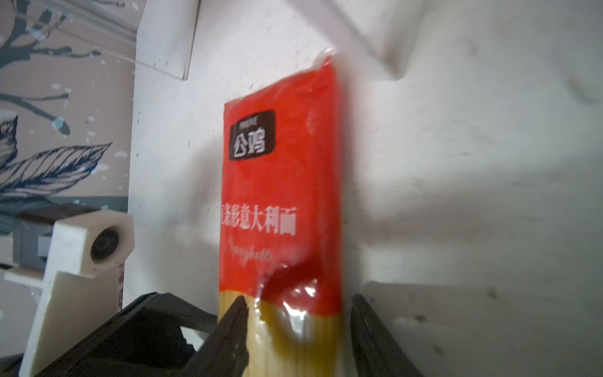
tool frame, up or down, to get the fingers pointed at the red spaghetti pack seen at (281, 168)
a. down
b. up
b. up

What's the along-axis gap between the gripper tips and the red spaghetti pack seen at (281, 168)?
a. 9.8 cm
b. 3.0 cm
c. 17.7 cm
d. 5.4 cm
b. 3.0 cm

